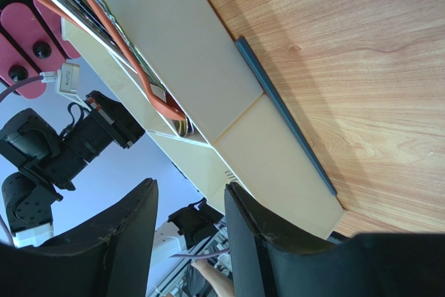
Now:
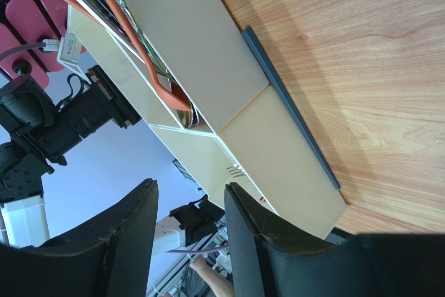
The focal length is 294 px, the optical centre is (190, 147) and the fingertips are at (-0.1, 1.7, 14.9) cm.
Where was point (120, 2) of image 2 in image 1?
[110, 17]
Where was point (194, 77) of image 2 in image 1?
[187, 90]
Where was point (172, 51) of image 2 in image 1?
[165, 63]
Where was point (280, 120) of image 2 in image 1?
[275, 128]
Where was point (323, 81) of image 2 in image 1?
[317, 91]
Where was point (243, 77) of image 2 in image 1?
[237, 86]
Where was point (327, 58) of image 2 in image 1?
[320, 70]
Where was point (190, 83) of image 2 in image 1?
[183, 95]
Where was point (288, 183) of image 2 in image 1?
[285, 189]
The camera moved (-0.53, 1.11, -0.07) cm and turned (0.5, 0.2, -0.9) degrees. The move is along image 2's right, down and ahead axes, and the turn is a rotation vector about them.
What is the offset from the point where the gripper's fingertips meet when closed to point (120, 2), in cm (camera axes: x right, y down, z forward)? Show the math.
In image 1: (110, 17)
Lens distortion: small
Corrected for the turn = (110, 17) rotated by (-0.5, -0.2, 0.9) degrees = (111, 19)
Disparity in y = 19 - 2 = 17 px
Pixels from centre = 19 - 147 = -128 px
Depth = (focal length * move down - pixels from centre * move ahead) / disparity = (294 * 1.11 - (-128) * (-0.07)) / 17 = (326.34 - 8.96) / 17 = 317.38 / 17 = 18.7 cm
Right of the camera = (x - centre x) * depth / focal length = (120 - 190) * 18.7 / 294 = -4.5 cm
Down from the camera = (y - centre y) * depth / focal length = (2 - 147) * 18.7 / 294 = -9.2 cm
From the fingertips = (right, down, depth) - fingertips = (-4.5, -9.2, 18.7) - (-0.1, 1.7, 14.9) = (-4.4, -10.9, 3.8) cm
Would the fingertips close on that exact spot? no
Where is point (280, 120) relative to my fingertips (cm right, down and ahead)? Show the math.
In image 1: (275, 128)
Lens distortion: small
Corrected for the turn = (275, 128) rotated by (-0.5, -0.2, 0.9) degrees = (274, 132)
Disparity in y = 132 - 120 = 12 px
Pixels from centre = 132 - 147 = -15 px
Depth = (focal length * move down - pixels from centre * move ahead) / disparity = (294 * 1.11 - (-15) * (-0.07)) / 12 = (326.34 - 1.05) / 12 = 325.29 / 12 = 27.1 cm
Right of the camera = (x - centre x) * depth / focal length = (280 - 190) * 27.1 / 294 = 8.3 cm
Down from the camera = (y - centre y) * depth / focal length = (120 - 147) * 27.1 / 294 = -2.5 cm
From the fingertips = (right, down, depth) - fingertips = (8.3, -2.5, 27.1) - (-0.1, 1.7, 14.9) = (8.4, -4.2, 12.2) cm
Would the fingertips close on that exact spot? no
